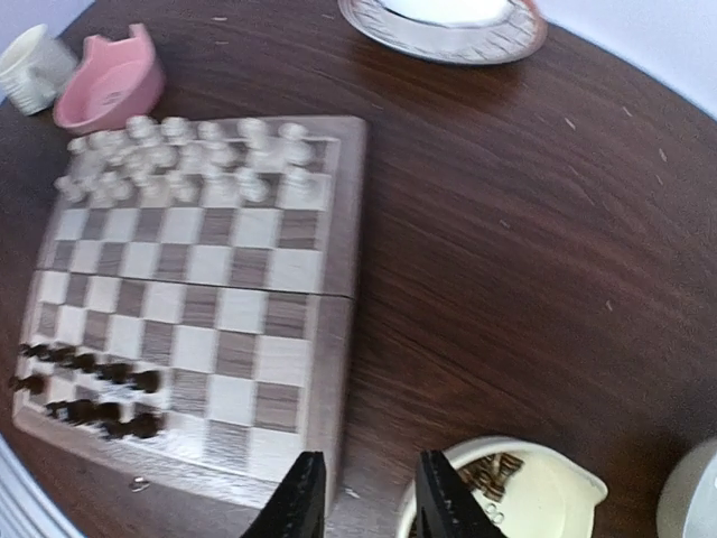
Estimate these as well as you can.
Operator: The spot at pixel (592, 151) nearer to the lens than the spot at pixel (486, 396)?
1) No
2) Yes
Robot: 1
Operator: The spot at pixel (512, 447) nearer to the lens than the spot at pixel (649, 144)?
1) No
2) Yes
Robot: 2
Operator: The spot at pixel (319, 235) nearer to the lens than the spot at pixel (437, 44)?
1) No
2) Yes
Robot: 2
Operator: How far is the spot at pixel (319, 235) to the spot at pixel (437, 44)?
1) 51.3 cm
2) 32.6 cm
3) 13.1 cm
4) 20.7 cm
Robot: 4
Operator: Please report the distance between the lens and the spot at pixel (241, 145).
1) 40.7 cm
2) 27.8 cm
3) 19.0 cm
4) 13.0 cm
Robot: 2
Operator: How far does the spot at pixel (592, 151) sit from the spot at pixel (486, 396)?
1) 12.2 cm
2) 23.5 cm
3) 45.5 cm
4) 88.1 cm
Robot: 2
